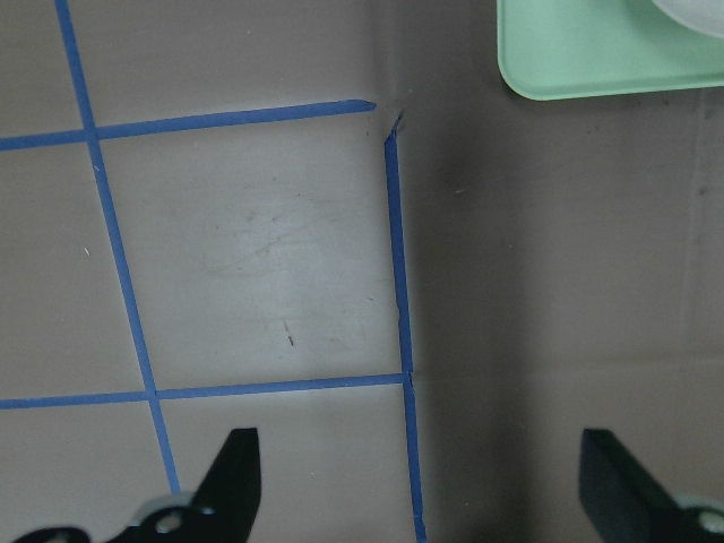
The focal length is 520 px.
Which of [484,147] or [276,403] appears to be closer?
[484,147]

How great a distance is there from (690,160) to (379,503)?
1.370 feet

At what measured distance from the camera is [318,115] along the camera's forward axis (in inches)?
16.49

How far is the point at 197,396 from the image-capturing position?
494mm

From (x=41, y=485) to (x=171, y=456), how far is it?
146 mm

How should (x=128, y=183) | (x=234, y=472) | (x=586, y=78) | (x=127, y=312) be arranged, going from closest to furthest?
(x=234, y=472), (x=586, y=78), (x=128, y=183), (x=127, y=312)

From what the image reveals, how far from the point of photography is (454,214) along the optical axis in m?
0.437

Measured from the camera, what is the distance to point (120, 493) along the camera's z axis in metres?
0.530

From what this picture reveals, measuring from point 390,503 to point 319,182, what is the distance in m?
0.323

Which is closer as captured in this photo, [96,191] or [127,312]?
[96,191]

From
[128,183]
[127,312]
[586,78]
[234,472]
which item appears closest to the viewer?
[234,472]

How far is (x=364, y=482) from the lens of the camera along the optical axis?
1.688 ft

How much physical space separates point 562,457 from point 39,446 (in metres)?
0.513

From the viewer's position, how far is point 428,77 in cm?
40.8

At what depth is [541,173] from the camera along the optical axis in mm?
425

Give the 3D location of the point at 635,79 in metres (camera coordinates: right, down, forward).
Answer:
(0.206, -0.146, 0.400)

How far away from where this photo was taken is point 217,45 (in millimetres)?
407

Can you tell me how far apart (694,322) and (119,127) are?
51.5cm

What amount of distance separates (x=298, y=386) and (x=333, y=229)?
154mm

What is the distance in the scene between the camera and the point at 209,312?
47.0 cm

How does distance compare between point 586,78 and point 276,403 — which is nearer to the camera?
point 586,78

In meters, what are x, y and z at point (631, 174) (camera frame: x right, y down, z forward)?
(0.214, -0.077, 0.422)

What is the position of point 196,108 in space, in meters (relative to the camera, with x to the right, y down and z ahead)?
(-0.137, -0.131, 0.421)
